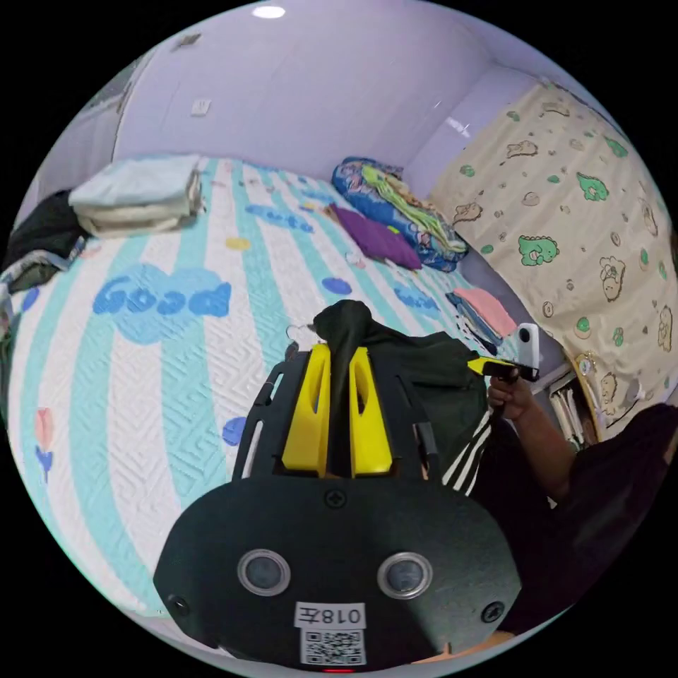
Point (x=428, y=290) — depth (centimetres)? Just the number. 114.3
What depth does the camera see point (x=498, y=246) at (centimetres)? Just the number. 125.8
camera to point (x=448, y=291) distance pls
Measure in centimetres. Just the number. 137.0
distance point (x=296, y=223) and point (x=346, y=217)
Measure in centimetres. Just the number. 37.6
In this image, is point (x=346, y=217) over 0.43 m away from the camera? Yes.
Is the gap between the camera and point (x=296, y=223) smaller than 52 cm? No.
